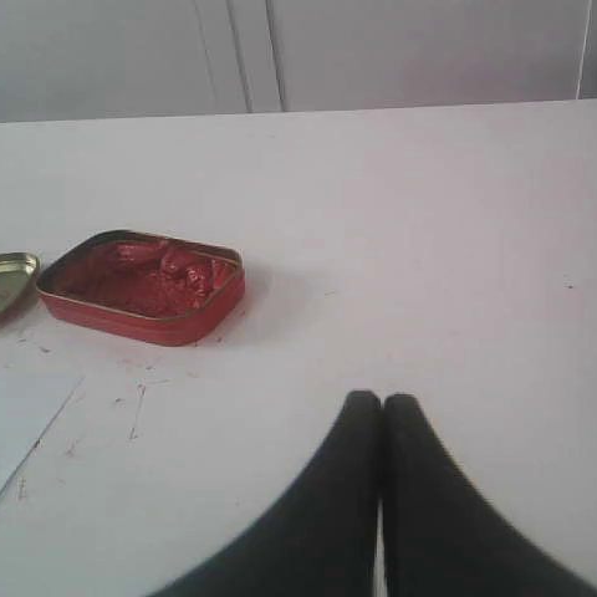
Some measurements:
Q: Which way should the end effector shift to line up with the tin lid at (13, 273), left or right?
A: Left
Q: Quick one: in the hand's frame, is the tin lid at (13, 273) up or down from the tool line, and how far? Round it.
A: Down: 5 centimeters
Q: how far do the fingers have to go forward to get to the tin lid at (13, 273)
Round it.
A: Roughly 23 centimeters
